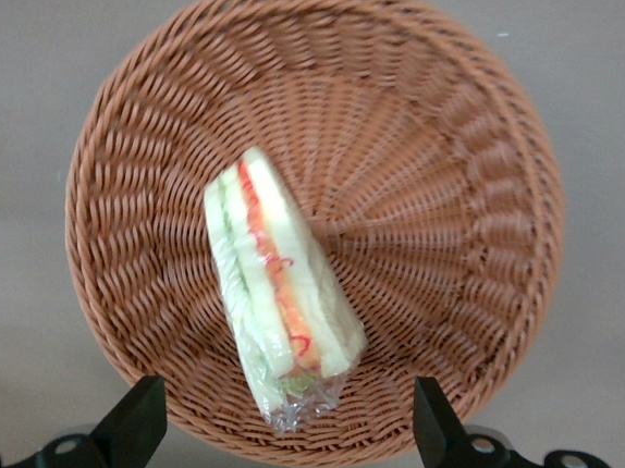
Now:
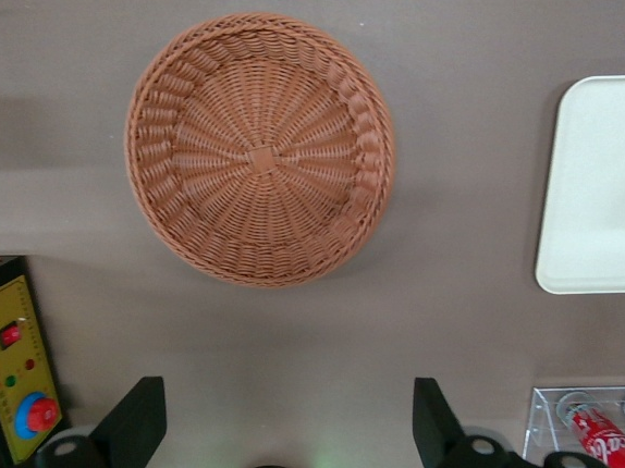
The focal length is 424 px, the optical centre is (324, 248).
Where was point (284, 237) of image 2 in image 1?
hidden
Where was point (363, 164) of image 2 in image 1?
[481, 266]
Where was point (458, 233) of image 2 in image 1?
[619, 390]
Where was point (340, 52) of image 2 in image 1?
[485, 65]
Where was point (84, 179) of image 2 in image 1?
[3, 239]
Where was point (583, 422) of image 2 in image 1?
out of view
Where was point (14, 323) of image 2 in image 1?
out of view
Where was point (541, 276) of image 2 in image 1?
out of view
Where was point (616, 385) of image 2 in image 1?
out of view
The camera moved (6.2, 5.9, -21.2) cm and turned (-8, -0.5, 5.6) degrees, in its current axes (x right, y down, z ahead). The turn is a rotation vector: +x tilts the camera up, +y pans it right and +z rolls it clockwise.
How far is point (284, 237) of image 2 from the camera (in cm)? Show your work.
In image 1: hidden, so can't triangulate
Depth by eye ~ 52.5 cm
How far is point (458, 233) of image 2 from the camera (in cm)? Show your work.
In image 1: (619, 390)
Lens distortion: small
Corrected for the turn = (619, 390) rotated by (8, 0.5, -5.6) degrees = (625, 299)
Parallax in x = 625 - 458 = 167 px
Pixels from centre = 625 - 324 = 301 px
Depth = (focal length * move right - pixels from centre * move ahead) / parallax = (424 * 6.2 - 301 * (-21.2)) / 167 = (2628.8 - (-6381.2)) / 167 = 9010 / 167 = 54.0 cm
